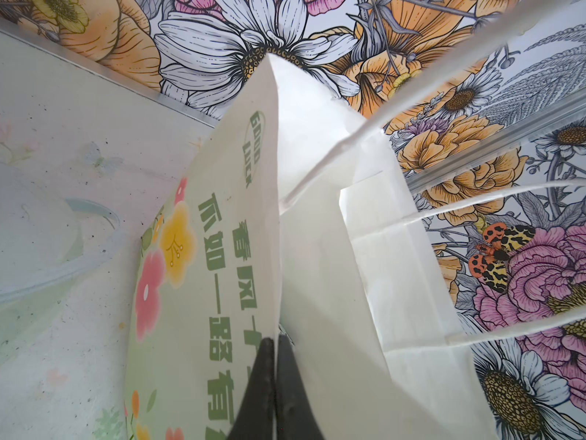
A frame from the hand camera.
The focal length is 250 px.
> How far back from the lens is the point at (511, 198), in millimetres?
629
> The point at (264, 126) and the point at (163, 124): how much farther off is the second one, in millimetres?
268
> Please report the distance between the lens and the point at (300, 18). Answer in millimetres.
343
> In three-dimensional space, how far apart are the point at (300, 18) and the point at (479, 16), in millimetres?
274
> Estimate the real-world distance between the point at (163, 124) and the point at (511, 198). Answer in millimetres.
774
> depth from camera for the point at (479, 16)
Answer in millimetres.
384
